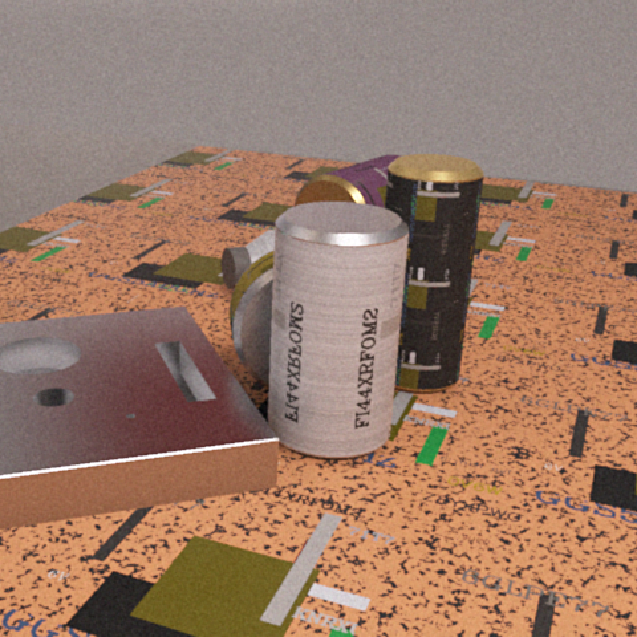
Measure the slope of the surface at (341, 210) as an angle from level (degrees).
0 deg

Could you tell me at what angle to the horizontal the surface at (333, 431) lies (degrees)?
90 deg

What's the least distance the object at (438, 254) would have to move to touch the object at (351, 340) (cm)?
3 cm

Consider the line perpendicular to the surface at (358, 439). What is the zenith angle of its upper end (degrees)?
90 deg

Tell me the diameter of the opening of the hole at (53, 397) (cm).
2 cm

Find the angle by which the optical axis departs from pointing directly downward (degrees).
68 deg

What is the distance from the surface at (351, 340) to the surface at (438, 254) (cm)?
10 cm

